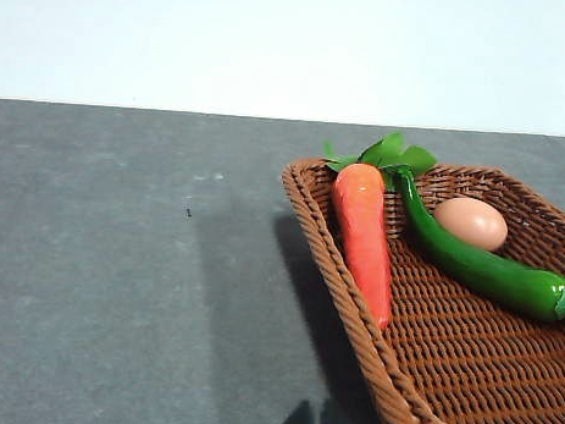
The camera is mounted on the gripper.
Q: From the camera's view, which side of the carrot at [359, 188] faces away from the egg at [470, 219], left or right, so a sideways reach there won't hit the egg at [470, 219]?
A: left
Q: If you slide a sheet of paper down over the printed photo from its top edge, which of the green pepper at [537, 293] or the carrot gets hidden first?
A: the carrot
Q: Would the left-right distance between the carrot and the green pepper at [537, 293] start shrinking if the carrot rolled toward the right of the picture?
A: yes
Q: If you read the image row by row starting at the top edge, which of the carrot or the green pepper at [537, 293] comes up first?
A: the carrot
Q: Suppose the image is mirrored so that its top and bottom trade places. Is the basket at [499, 403] then on the right or left side?
A: right
Q: Does moving the green pepper at [537, 293] to the image centre require decreasing its x-coordinate?
A: yes
